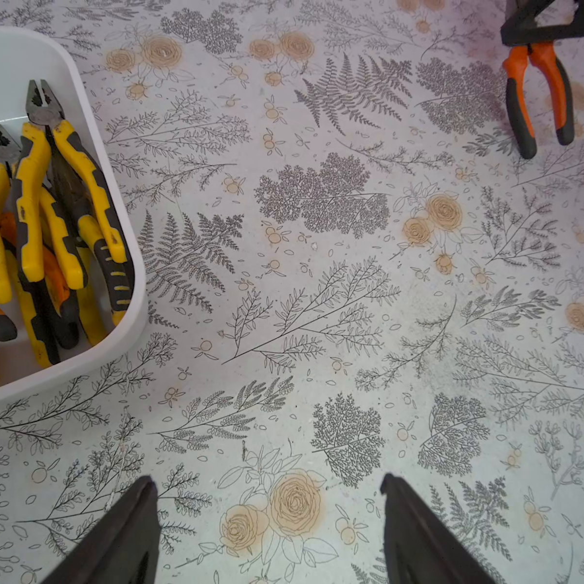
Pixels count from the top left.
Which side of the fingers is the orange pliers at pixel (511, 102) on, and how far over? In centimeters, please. Right: 24 centimeters.
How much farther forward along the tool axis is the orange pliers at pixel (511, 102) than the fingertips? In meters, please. 0.33 meters.
